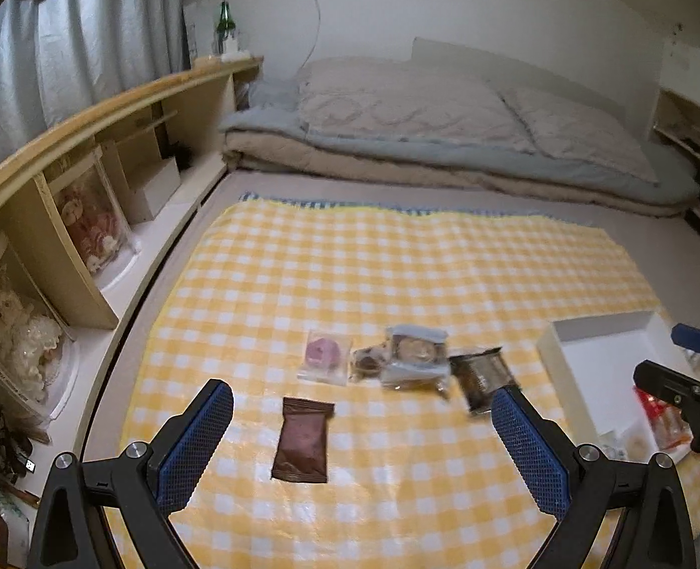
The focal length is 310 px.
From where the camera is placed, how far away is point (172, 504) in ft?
0.204

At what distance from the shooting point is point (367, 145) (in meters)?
0.804

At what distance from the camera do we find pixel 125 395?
1.280 ft

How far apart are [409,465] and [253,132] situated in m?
0.861

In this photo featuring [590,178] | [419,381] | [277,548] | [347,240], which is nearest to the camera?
[277,548]

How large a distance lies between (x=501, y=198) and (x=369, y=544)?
0.914m

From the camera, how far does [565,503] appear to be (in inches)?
2.11

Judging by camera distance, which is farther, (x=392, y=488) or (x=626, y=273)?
(x=626, y=273)

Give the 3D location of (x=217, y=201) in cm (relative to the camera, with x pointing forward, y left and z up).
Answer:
(74.7, 32.9, 20.7)

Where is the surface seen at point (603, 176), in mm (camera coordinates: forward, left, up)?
(908, -961, 422)

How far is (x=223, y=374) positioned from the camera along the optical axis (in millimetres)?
416

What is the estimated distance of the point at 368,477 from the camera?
1.038 feet

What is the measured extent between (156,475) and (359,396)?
13.43 inches

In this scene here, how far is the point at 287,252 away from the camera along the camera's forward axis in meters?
0.561

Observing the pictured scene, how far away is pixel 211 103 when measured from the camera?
81.5 cm

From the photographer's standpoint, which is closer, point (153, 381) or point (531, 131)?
point (153, 381)

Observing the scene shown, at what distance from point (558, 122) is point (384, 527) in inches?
54.16

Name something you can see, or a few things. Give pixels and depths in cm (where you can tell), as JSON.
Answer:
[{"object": "yellow checked cloth", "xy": [411, 266]}, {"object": "black packet", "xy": [484, 378], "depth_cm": 36.8}, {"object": "pink donut packet", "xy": [324, 356]}, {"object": "wooden shelf", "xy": [52, 211]}, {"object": "brown packet", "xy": [304, 438]}, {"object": "grey packet", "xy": [415, 354]}]
